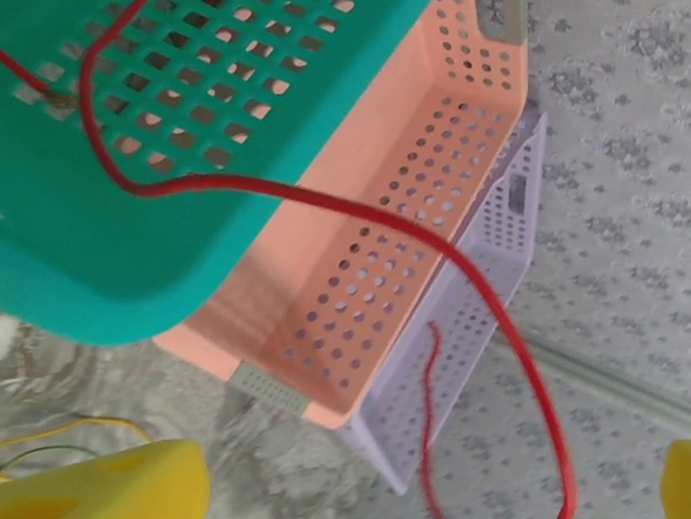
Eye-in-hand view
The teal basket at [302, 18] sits 7 inches from the gripper's fingertips.
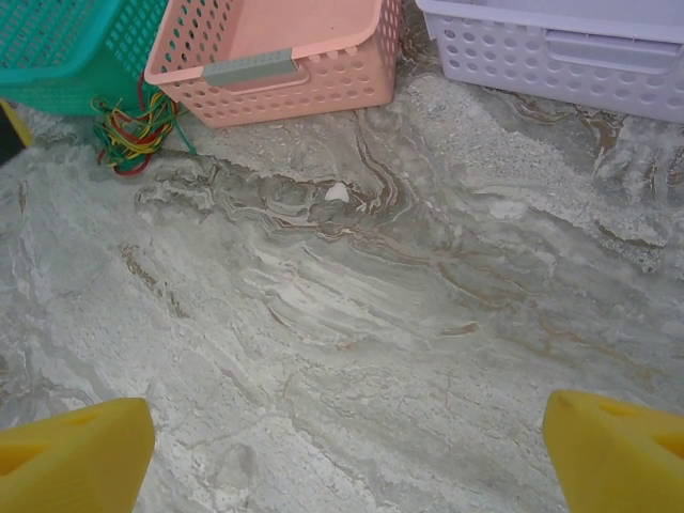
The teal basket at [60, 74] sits 16 inches from the gripper's fingertips.
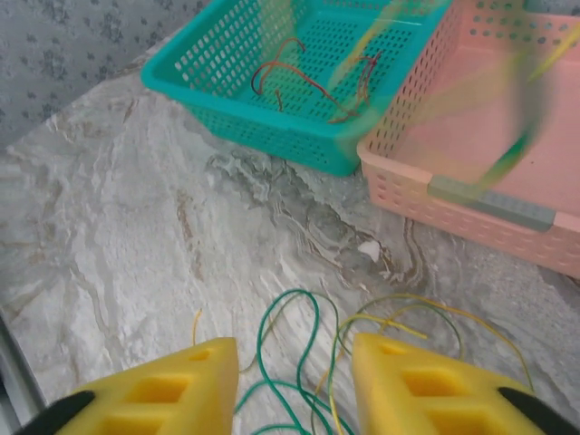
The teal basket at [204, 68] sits 16 inches from the gripper's fingertips.
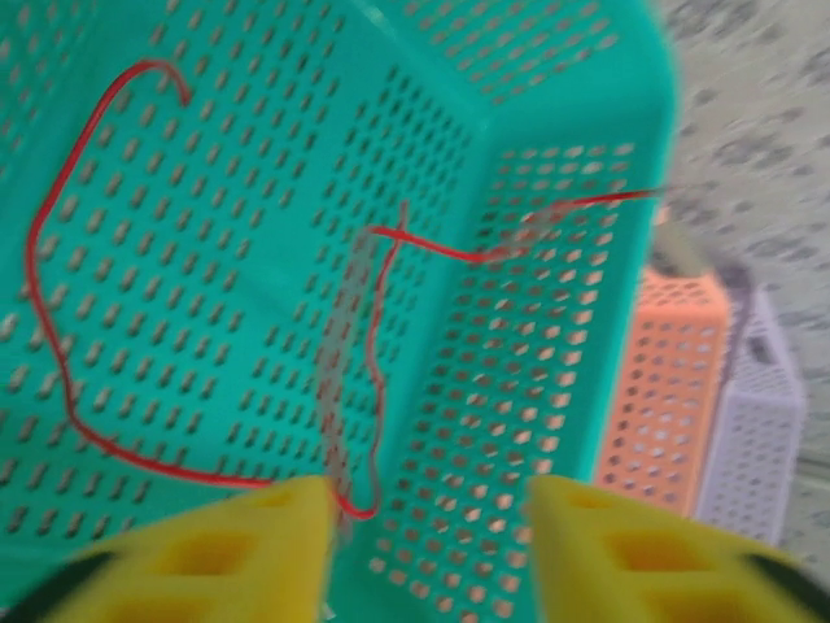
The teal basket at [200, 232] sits 6 inches from the gripper's fingertips.
